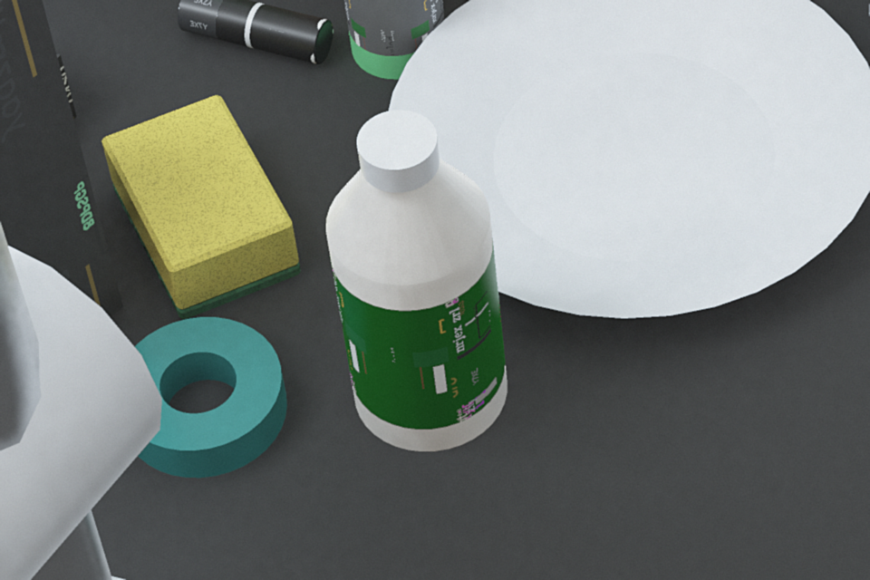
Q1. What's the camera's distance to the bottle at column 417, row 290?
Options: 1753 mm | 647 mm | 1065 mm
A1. 1065 mm

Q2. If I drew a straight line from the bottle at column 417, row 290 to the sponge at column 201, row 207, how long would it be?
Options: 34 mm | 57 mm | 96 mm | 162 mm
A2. 162 mm

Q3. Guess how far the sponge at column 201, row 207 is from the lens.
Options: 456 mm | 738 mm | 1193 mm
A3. 1193 mm

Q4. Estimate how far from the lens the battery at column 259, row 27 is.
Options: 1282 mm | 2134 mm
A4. 1282 mm

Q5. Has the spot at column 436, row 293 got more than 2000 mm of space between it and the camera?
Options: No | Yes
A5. No

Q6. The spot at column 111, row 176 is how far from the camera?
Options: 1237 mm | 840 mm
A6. 1237 mm

